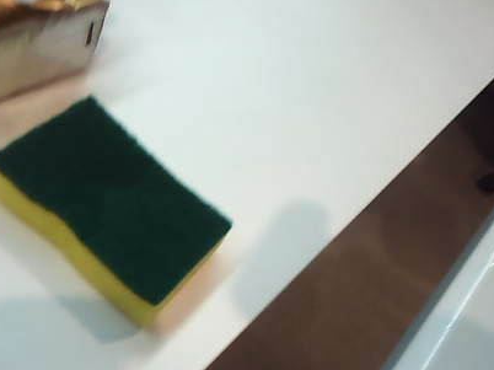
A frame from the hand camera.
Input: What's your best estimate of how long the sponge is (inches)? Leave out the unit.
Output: 4.0
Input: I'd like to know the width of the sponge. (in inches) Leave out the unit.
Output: 2.6
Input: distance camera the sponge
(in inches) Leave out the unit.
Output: 10.7
